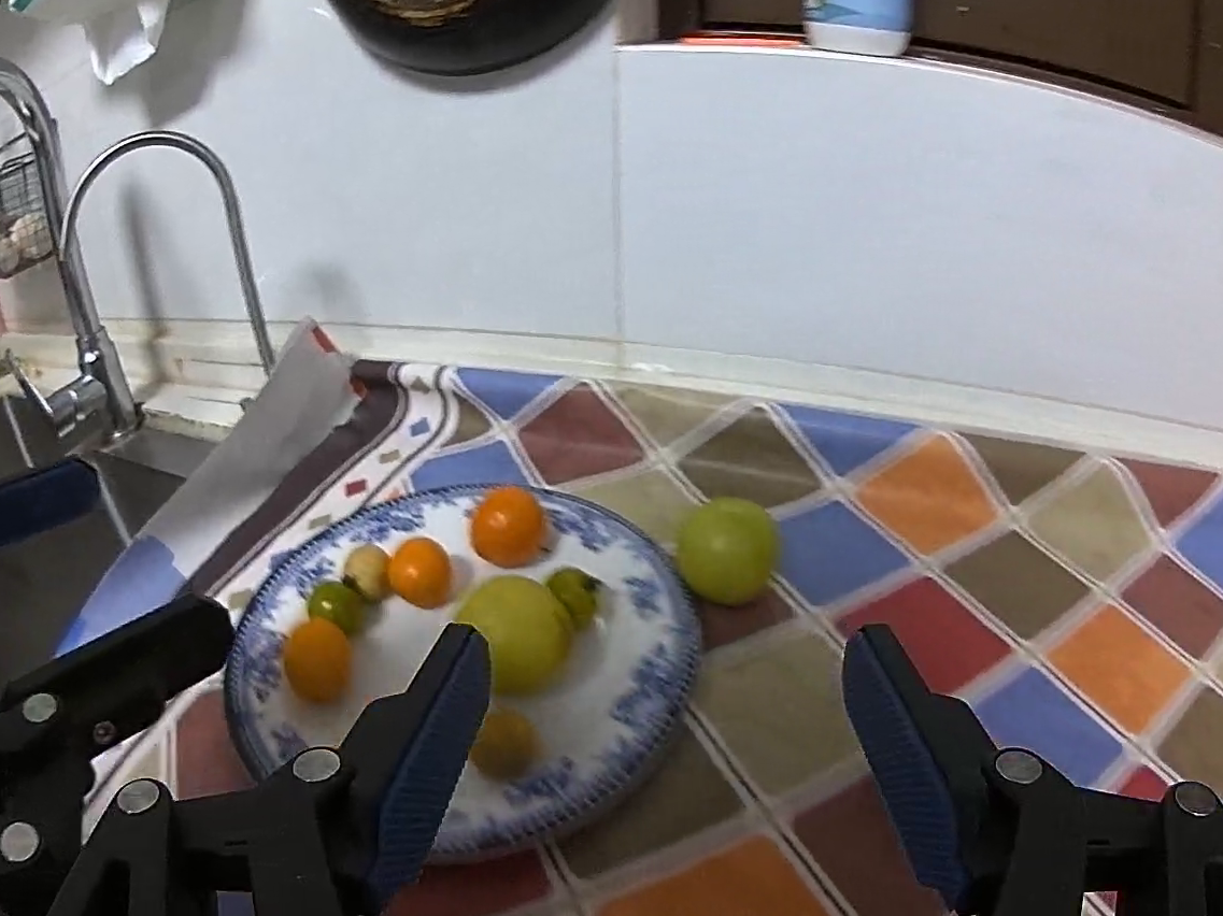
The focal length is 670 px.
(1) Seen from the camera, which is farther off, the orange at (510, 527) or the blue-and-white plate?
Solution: the orange
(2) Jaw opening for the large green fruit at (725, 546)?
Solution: 4.6 centimetres
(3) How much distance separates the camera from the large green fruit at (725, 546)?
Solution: 29.1 centimetres
